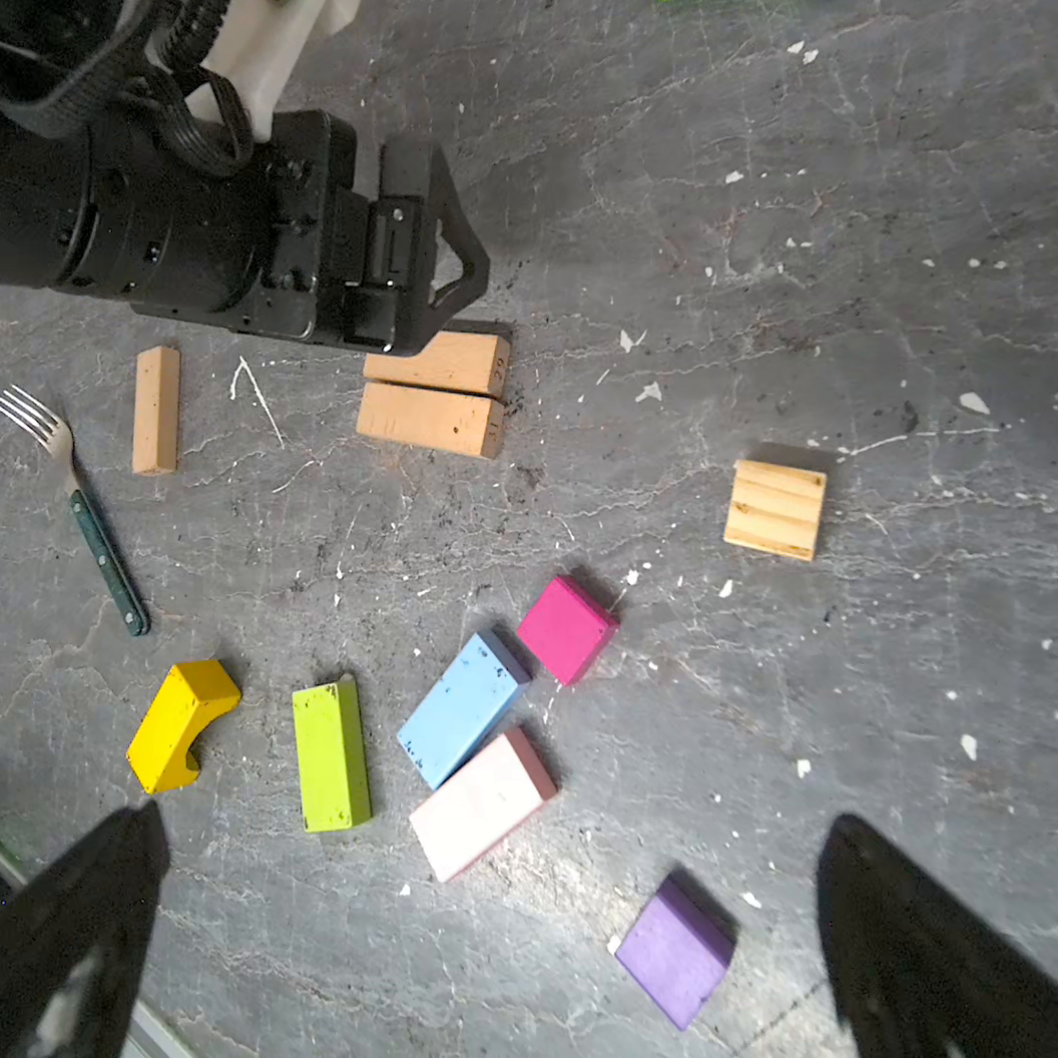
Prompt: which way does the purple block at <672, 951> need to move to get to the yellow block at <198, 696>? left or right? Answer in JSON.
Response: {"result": "left"}

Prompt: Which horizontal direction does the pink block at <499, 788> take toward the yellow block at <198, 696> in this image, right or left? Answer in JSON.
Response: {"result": "left"}

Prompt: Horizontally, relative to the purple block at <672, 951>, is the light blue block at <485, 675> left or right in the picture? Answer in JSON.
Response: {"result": "left"}

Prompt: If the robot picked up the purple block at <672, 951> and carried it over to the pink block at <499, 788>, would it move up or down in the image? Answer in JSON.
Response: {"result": "up"}

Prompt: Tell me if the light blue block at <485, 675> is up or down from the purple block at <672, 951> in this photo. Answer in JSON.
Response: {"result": "up"}

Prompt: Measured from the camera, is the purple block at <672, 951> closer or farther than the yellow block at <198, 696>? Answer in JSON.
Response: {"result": "closer"}

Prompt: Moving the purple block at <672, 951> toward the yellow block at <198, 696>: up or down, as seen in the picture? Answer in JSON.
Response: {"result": "up"}

